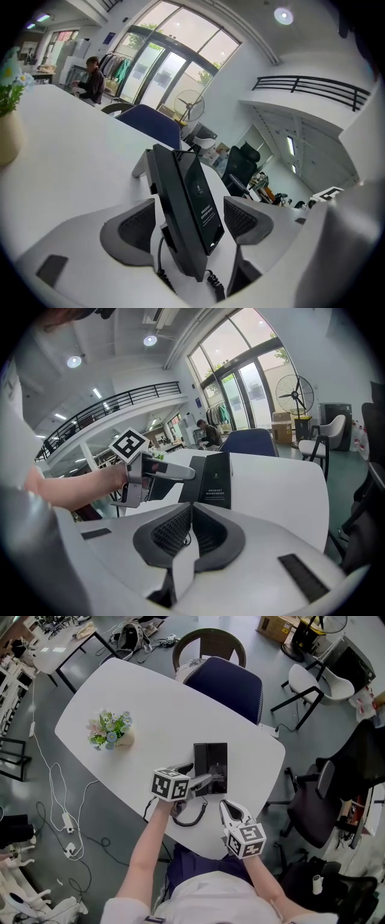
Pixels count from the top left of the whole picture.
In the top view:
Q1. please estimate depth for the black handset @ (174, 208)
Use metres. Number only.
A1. 0.099

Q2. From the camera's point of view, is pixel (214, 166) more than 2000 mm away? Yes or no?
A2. Yes

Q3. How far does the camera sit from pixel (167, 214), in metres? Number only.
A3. 0.094

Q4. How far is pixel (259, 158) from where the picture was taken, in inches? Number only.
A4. 40.2

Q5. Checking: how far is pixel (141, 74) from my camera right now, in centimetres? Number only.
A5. 212.6

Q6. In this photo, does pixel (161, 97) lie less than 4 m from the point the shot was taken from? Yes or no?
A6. Yes

